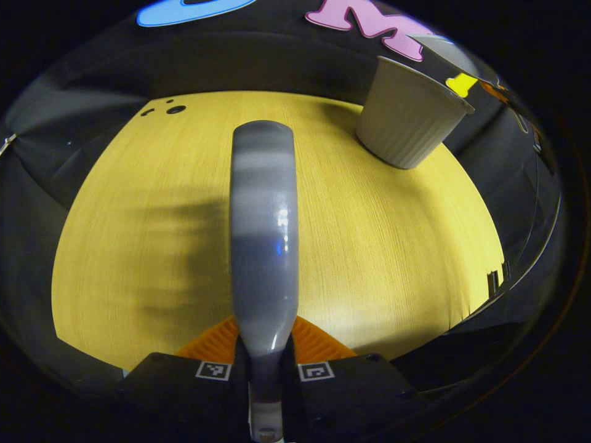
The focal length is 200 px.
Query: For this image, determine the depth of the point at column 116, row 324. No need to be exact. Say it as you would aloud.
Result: one hundred thirteen millimetres
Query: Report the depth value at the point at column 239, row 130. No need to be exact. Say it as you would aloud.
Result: one hundred four millimetres
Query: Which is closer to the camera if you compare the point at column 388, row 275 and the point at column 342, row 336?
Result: the point at column 342, row 336
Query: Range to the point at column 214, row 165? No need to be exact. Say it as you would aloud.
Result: two hundred twenty-nine millimetres
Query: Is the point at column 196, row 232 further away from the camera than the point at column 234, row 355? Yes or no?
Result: yes
